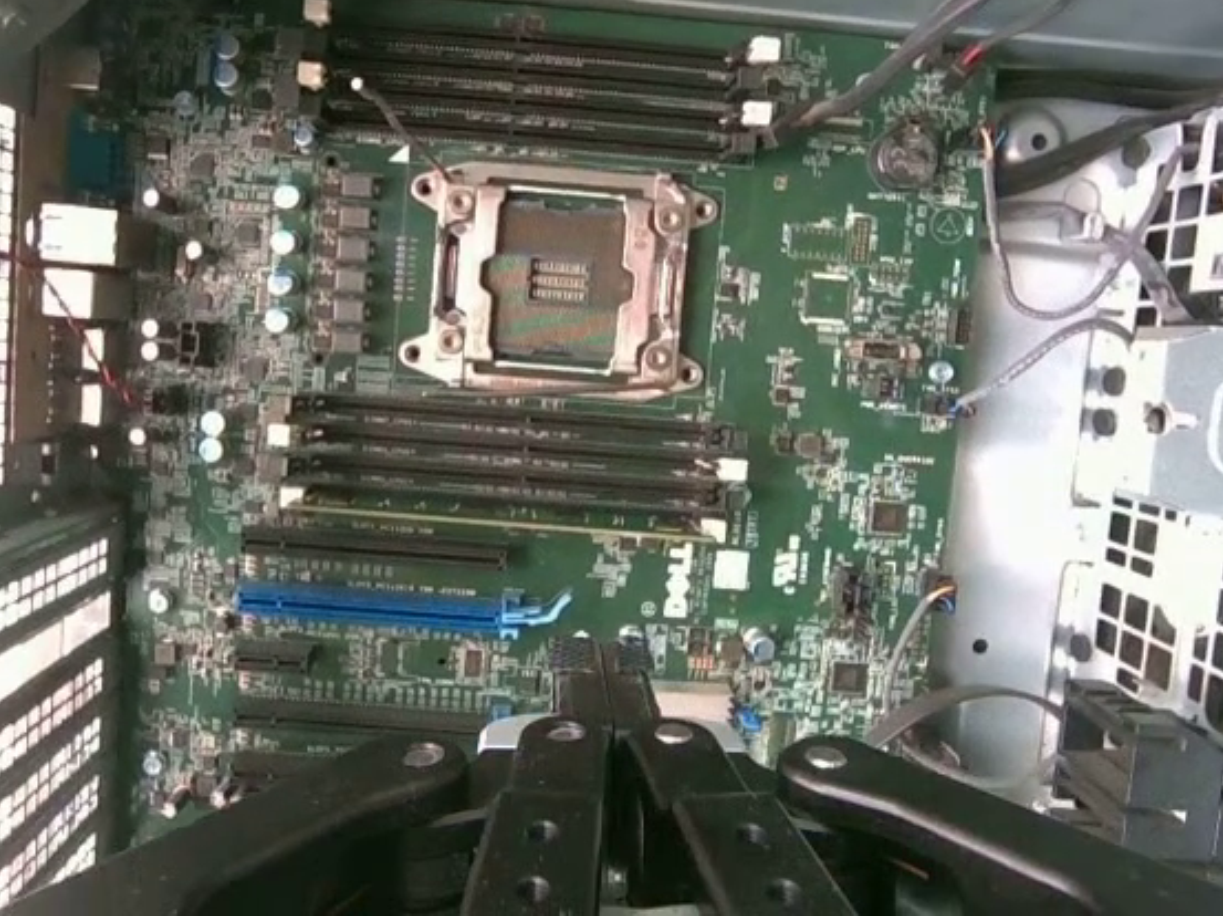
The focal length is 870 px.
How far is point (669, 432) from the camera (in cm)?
29.7
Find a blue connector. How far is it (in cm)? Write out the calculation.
Location: (396, 609)
Edges: (235, 605), (562, 613)
Size in the image = √((562 - 235)² + (613 - 605)²) = 327 px
Actual size ≈ 11.0 cm
Distance = focal length × actual size / size in the image = 870 × 11.0 / 327 = 29.3 cm
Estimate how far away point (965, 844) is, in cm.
8.5
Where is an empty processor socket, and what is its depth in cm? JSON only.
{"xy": [553, 277], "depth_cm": 29.5}
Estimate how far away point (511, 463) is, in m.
0.300
